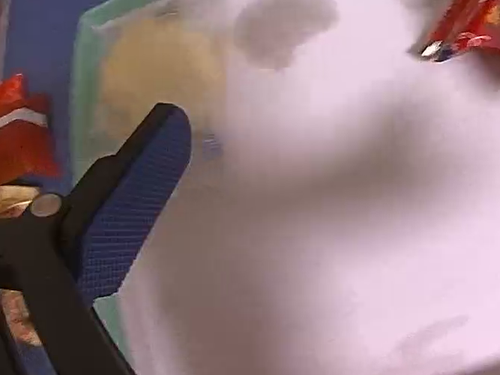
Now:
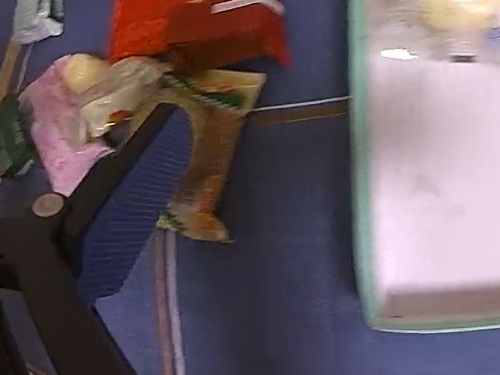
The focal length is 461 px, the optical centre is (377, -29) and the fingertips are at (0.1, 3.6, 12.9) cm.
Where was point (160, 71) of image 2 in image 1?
out of view
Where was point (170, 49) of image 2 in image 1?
out of view
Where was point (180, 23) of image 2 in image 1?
out of view
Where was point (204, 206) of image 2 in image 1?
[11, 317]
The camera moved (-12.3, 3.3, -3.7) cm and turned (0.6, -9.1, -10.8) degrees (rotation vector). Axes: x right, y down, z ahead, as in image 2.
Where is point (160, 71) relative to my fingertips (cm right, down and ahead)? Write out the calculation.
Match in image 1: out of view, so can't triangulate
Depth by eye ≈ 24.8 cm
Right of the camera ≈ -12.9 cm
Down from the camera ≈ 6.0 cm
From the fingertips = (right, down, depth) − fingertips = (-12.9, 6.0, 24.8) − (0.1, 3.6, 12.9) = (-13.0, 2.4, 11.9) cm
Is that point where the fingertips would close? no
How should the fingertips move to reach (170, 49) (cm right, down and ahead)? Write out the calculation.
Match in image 1: out of view, so can't triangulate
Depth by eye ≈ 24.8 cm
Right of the camera ≈ -12.1 cm
Down from the camera ≈ 4.6 cm
From the fingertips = (right, down, depth) − fingertips = (-12.1, 4.6, 24.8) − (0.1, 3.6, 12.9) = (-12.2, 1.0, 11.9) cm
Is that point where the fingertips would close? no
